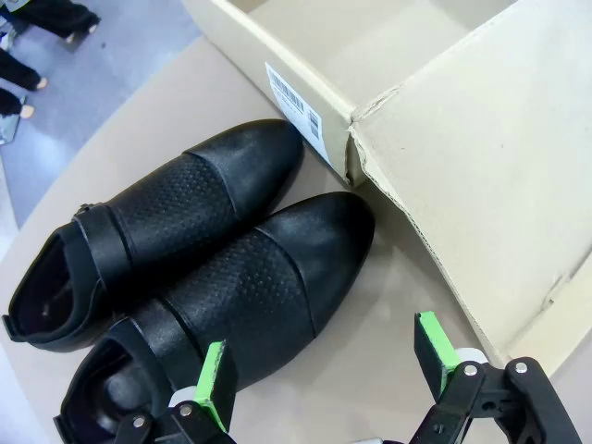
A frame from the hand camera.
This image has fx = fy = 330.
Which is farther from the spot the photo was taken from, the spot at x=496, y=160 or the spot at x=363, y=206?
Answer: The farther one is the spot at x=363, y=206.
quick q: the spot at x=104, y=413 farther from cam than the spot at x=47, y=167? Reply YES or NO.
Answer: NO.
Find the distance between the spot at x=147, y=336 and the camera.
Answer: The depth is 16.5 cm.
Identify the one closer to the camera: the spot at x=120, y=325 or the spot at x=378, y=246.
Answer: The spot at x=120, y=325 is closer to the camera.
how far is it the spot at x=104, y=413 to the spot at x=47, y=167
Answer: 175.9 cm
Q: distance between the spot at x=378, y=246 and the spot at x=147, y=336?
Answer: Close to 16.8 cm.
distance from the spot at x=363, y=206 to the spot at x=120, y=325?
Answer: The distance is about 17.5 cm.
